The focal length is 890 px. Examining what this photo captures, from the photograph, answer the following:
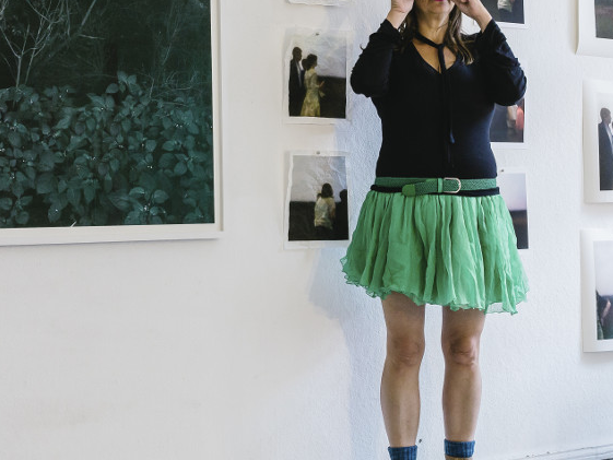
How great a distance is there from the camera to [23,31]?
7.37 ft

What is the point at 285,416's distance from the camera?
2558 millimetres

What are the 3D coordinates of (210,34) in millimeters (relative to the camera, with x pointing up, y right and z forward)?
(535, -262, 2432)

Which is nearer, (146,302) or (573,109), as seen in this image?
(146,302)

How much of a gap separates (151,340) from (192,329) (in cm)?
12

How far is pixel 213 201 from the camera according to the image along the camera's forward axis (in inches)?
96.6

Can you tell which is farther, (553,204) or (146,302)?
(553,204)

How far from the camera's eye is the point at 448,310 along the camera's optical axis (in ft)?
8.12

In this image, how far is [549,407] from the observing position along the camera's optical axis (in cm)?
291

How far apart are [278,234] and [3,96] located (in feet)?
2.66

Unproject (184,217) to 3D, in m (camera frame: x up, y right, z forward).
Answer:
(0.03, -0.33, 2.43)

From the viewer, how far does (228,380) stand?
2.49 meters

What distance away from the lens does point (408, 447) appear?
2418mm

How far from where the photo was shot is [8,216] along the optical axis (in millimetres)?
2254

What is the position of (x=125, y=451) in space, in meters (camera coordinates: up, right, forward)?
(-0.58, -0.47, 2.38)

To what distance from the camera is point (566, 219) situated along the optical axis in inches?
115

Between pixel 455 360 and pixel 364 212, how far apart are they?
49cm

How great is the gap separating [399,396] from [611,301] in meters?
0.98

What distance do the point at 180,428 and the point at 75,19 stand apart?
111 cm

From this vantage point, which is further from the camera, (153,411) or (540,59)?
(540,59)

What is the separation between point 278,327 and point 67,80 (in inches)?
34.7
